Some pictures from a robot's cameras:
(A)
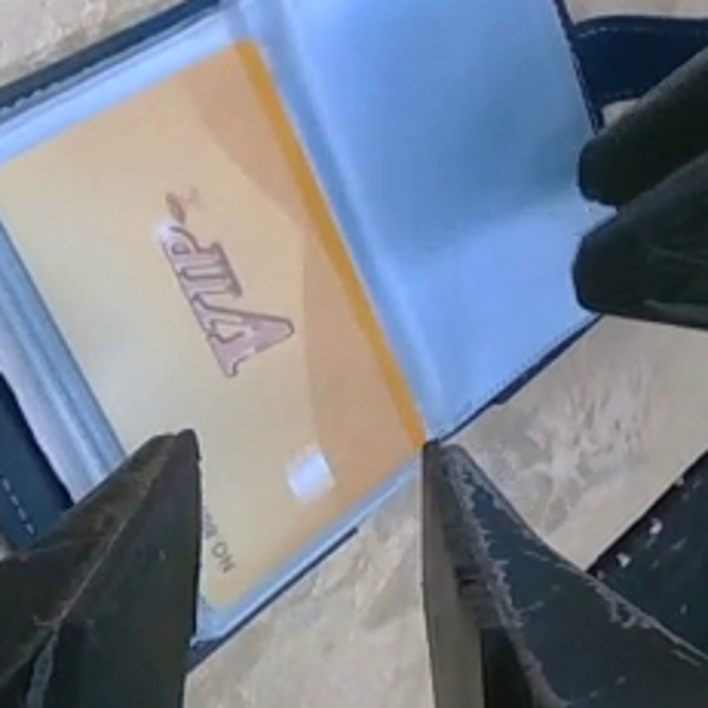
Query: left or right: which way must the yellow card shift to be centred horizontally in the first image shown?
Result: right
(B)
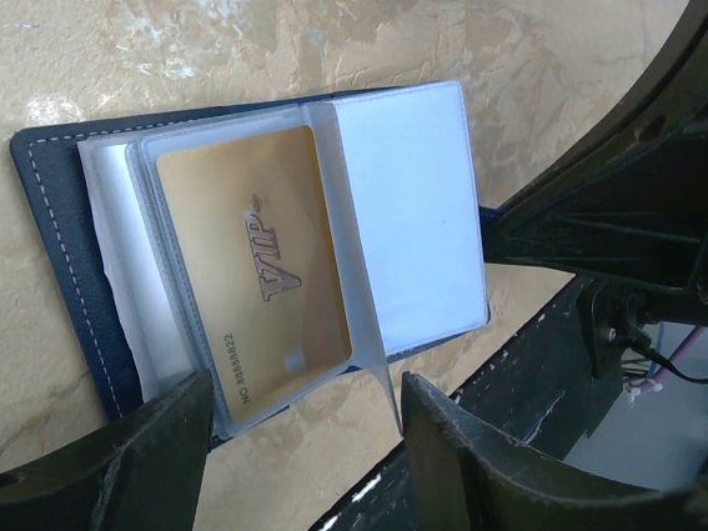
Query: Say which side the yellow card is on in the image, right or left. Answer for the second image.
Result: left
